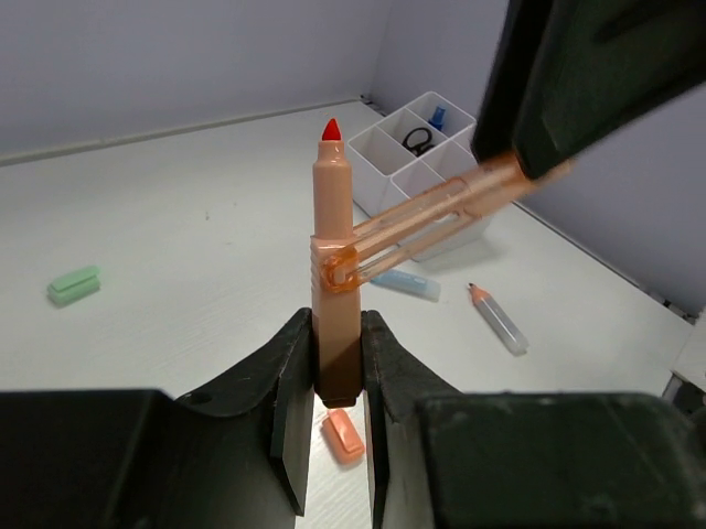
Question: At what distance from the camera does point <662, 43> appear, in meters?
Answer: Somewhere near 0.108 metres.

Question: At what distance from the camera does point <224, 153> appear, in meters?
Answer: Somewhere near 0.635 metres.

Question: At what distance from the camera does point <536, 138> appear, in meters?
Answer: Somewhere near 0.113 metres.

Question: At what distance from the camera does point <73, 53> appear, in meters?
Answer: Somewhere near 0.524 metres.

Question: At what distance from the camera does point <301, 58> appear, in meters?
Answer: Somewhere near 0.762 metres.

